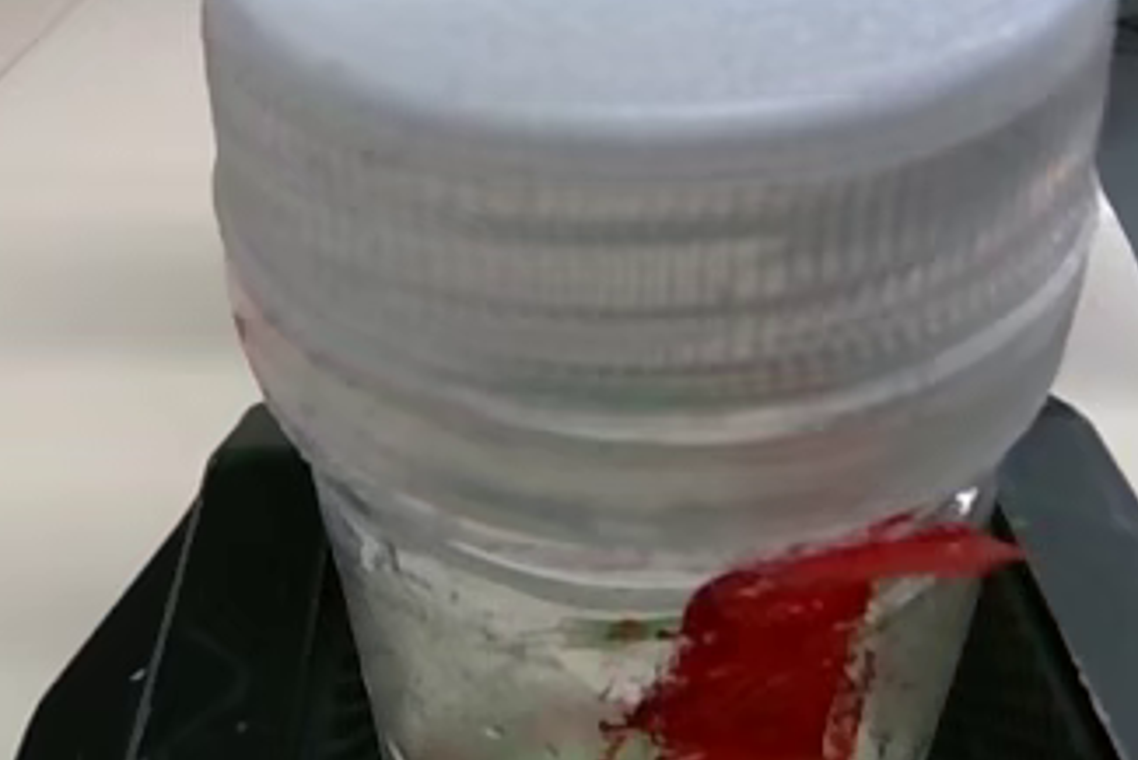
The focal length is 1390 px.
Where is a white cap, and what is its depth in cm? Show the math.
Position in the image: (639, 8)
Edge pixels: (220, 177), (1091, 141)
Size in the image = √((1091 − 220)² + (177 − 141)²) = 872 px
Physical size ≈ 3.6 cm
Depth = focal length × physical size / size in the image = 1390 × 3.6 / 872 = 5.7 cm
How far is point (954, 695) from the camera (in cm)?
6.9
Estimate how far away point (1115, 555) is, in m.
0.065
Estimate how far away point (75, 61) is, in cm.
52.3
